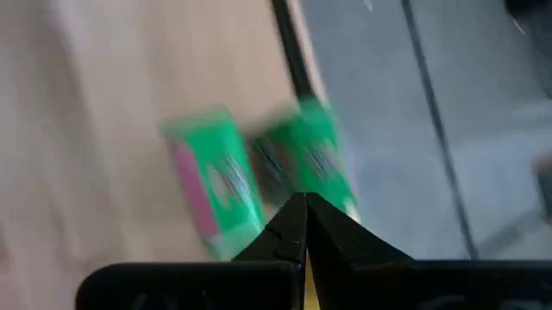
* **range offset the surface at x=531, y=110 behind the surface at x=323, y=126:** 1930 mm
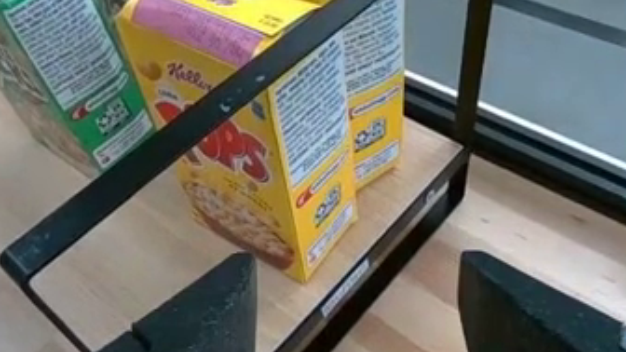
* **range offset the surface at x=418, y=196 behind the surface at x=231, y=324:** 224 mm
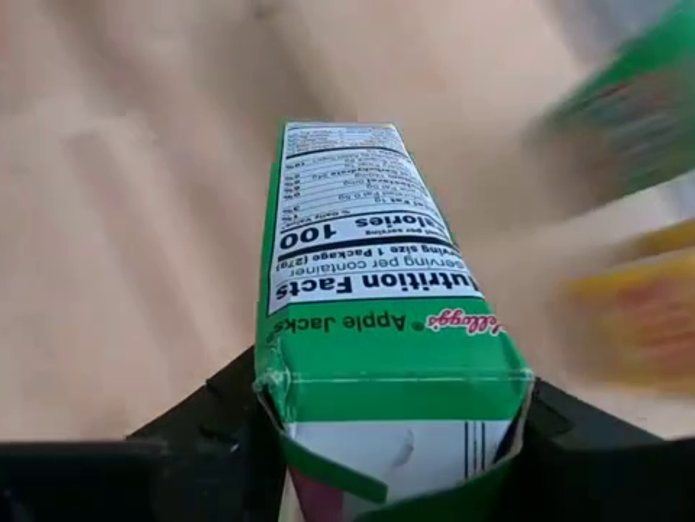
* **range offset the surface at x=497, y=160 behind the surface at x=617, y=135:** 56 mm
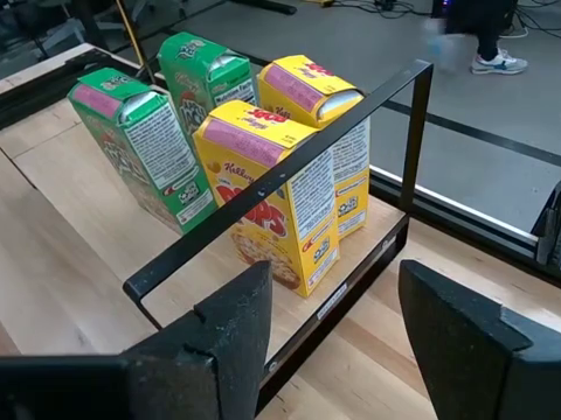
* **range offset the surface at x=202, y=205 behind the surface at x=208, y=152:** 101 mm
